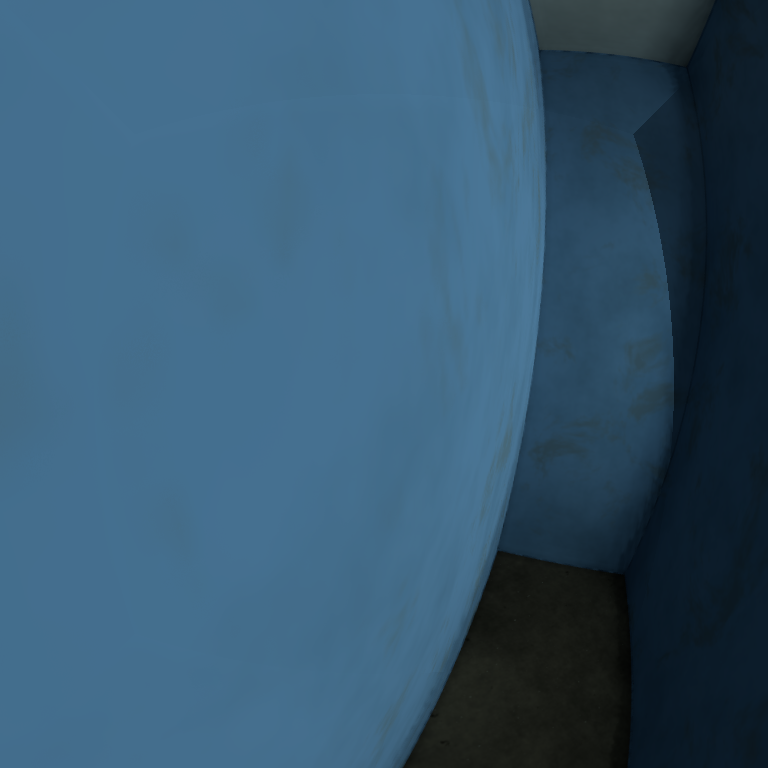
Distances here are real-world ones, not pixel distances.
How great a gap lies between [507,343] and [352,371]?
16.27 inches

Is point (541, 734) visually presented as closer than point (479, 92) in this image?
No

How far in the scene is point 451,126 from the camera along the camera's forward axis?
0.543 feet

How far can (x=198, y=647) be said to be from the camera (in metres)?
0.07

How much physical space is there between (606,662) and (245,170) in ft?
5.84

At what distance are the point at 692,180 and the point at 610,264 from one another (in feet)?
1.97

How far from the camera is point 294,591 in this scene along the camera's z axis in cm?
10.2

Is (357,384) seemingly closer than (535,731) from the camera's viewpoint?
Yes

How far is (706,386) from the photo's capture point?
1.07 meters

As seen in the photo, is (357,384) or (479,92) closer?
(357,384)

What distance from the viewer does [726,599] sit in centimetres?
57.3

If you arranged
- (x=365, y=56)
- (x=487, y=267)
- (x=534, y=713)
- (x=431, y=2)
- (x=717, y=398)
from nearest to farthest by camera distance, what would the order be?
(x=365, y=56) → (x=431, y=2) → (x=487, y=267) → (x=534, y=713) → (x=717, y=398)

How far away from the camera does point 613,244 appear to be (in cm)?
127.6

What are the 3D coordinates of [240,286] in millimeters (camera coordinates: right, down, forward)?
(-29, -20, 69)

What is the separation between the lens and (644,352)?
4.304 feet

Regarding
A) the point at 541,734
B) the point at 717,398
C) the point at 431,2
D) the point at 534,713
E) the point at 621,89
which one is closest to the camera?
the point at 431,2

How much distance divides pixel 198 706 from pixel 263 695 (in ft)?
0.11

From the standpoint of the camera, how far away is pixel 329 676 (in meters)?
0.14

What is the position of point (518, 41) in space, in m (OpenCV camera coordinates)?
(0.247, -0.630, 0.438)

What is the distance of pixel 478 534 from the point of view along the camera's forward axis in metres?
0.60

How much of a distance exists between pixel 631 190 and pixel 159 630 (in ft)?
5.91

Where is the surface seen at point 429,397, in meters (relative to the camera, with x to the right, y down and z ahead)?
(0.024, 0.007, 0.193)

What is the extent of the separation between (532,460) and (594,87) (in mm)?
1816
